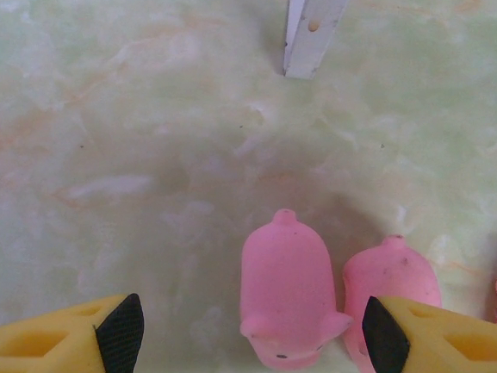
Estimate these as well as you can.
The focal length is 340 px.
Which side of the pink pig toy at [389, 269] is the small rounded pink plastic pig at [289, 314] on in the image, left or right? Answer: left
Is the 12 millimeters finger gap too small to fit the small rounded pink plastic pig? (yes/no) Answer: yes
